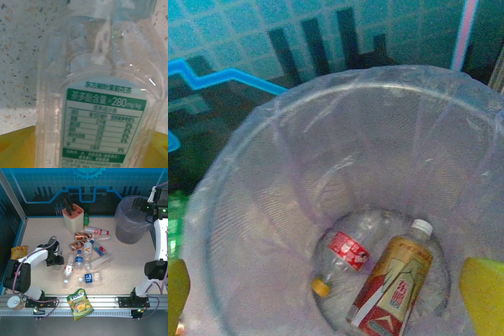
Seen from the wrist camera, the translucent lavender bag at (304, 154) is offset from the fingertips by 19 mm left.
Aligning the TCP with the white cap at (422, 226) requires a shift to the right.
